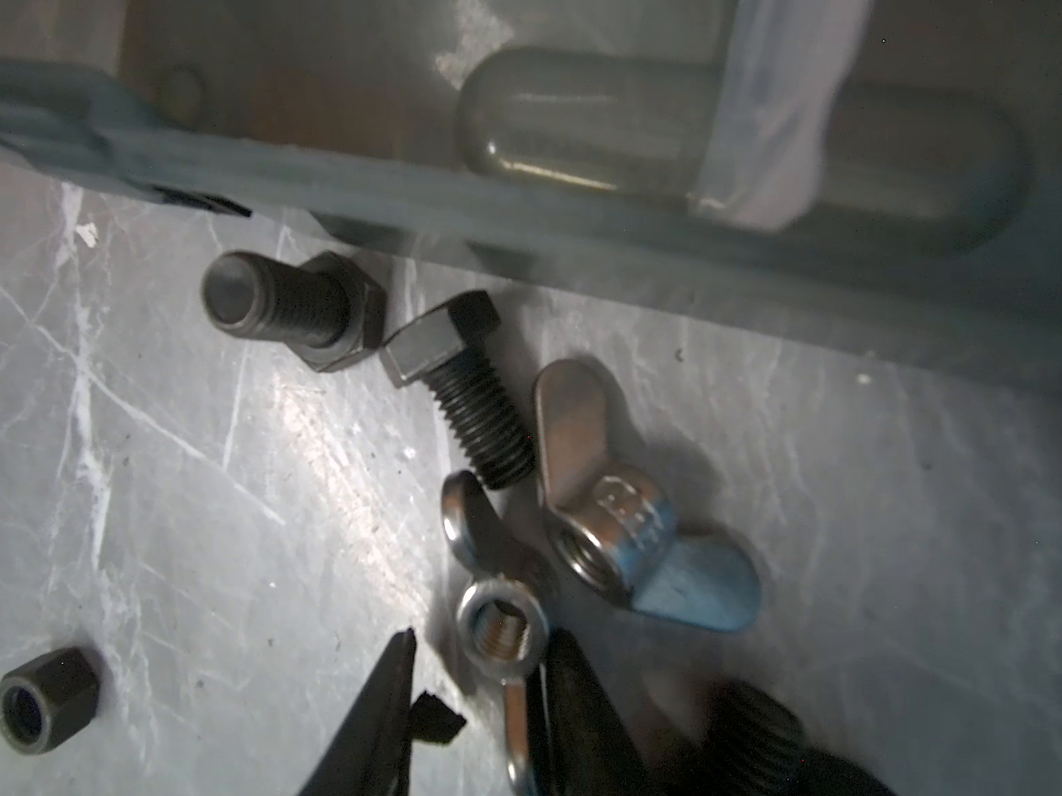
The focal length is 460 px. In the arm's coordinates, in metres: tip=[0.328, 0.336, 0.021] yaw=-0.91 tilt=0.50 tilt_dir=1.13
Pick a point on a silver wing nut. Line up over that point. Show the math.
Silver wing nut: pixel (502, 635)
Going straight down, the gripper lands at: (475, 655)
Offset right in the image ≈ 0.008 m
Offset up in the image ≈ 0.008 m
Image right, in the arm's axes = (cos(yaw), sin(yaw)) = (cos(-0.91), sin(-0.91)) = (0.614, -0.790)
Image up, in the arm's axes = (-sin(yaw), cos(yaw)) = (0.790, 0.614)
Move = offset right * image right + offset up * image up = 0.008 * (0.614, -0.790) + 0.008 * (0.790, 0.614) = (0.011, -0.001) m
Goal = tip + move = (0.328, 0.336) + (0.011, -0.001) = (0.339, 0.335) m
Length of the move = sqrt(0.011^2 + (-0.001)^2) = 0.011 m
Lined up already (within 0.02 m)? 0.011 < 0.02, so yes
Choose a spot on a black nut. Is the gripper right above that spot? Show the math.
Black nut: pixel (47, 697)
Going straight down, the gripper lands at: (475, 655)
Offset right in the image ≈ -0.115 m
Offset up in the image ≈ -0.024 m
Image right, in the arm's axes = (cos(yaw), sin(yaw)) = (cos(-0.91), sin(-0.91)) = (0.614, -0.790)
Image up, in the arm's axes = (-sin(yaw), cos(yaw)) = (0.790, 0.614)
Move = offset right * image right + offset up * image up = -0.115 * (0.614, -0.790) + (-0.024) * (0.790, 0.614) = (-0.090, 0.076) m
Goal = tip + move = (0.328, 0.336) + (-0.090, 0.076) = (0.238, 0.412) m
Length of the move = sqrt((-0.090)^2 + 0.076^2) = 0.118 m
Lined up (within 0.02 m)? 0.118 >= 0.02, so no
